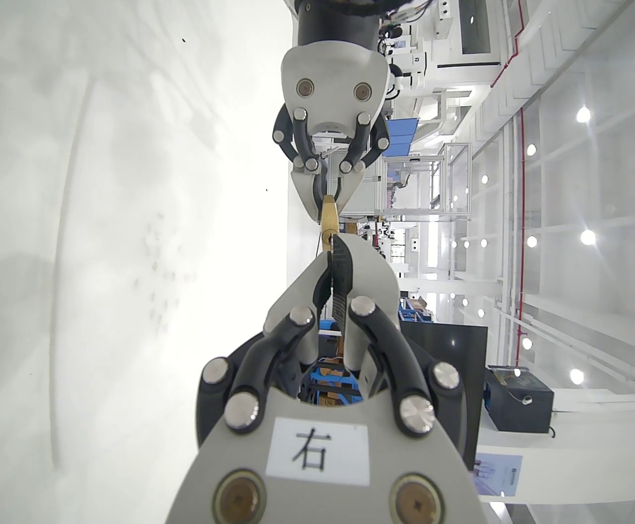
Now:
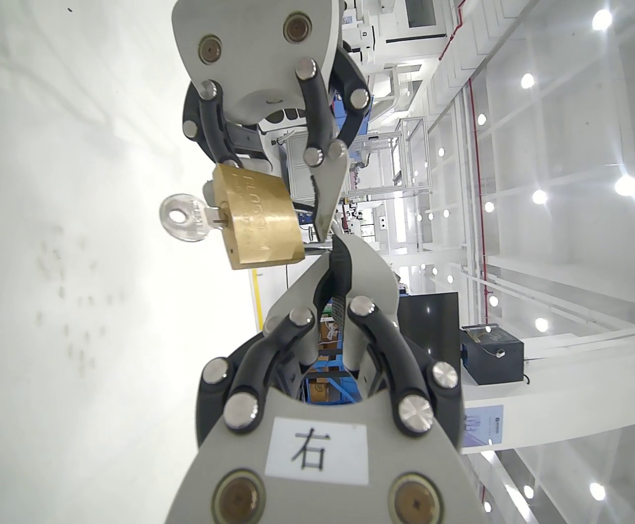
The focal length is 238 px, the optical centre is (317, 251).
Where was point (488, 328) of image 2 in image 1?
[517, 371]
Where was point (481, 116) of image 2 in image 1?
[531, 146]
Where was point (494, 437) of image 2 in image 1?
[508, 489]
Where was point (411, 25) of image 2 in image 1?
[464, 51]
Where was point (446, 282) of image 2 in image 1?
[476, 316]
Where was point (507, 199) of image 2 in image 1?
[553, 235]
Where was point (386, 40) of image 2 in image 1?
[437, 65]
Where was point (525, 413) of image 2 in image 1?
[545, 466]
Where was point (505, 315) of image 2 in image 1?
[538, 361]
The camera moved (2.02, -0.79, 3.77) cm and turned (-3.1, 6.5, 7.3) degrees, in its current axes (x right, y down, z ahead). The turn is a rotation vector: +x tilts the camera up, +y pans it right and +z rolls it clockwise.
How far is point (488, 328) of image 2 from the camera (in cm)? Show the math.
In image 1: (517, 371)
Lens distortion: too large to triangulate
Depth ≈ 296.2 cm
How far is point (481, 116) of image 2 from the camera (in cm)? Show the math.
In image 1: (531, 146)
Lens distortion: too large to triangulate
Depth ≈ 486.9 cm
